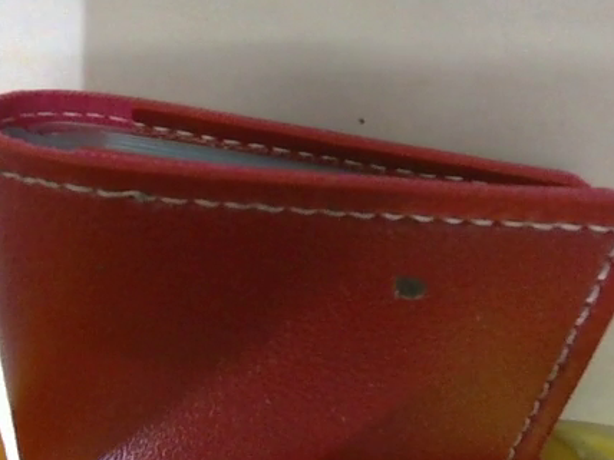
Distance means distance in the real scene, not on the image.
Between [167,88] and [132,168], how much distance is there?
0.022 metres

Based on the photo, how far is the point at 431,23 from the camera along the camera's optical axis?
0.209 ft

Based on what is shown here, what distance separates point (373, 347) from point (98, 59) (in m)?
0.047

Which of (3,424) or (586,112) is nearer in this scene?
(586,112)

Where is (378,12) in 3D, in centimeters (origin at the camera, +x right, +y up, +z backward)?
(0.8, 2.4, -6.3)

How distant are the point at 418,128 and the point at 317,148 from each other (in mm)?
13

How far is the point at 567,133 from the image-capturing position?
6.9cm

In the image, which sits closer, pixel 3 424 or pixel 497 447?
pixel 497 447

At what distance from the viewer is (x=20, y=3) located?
0.065 m

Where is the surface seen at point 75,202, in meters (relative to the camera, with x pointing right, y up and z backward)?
(-0.021, 0.003, -0.050)

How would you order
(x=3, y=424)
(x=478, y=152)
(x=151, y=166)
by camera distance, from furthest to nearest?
1. (x=3, y=424)
2. (x=478, y=152)
3. (x=151, y=166)

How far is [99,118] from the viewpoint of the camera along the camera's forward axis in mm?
64

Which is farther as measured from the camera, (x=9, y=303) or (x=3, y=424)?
(x=3, y=424)

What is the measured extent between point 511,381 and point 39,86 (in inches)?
2.63

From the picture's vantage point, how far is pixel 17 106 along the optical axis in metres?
0.061

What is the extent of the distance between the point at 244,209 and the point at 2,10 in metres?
0.042

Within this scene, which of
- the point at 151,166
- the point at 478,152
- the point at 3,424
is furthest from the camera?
the point at 3,424

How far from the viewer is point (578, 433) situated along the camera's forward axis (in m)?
0.087

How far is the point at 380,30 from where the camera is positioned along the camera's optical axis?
0.211 feet

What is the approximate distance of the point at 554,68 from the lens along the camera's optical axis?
6.5cm

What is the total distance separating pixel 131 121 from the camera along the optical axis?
64mm

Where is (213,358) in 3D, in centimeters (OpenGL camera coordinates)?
(-1.0, -1.4, -6.0)
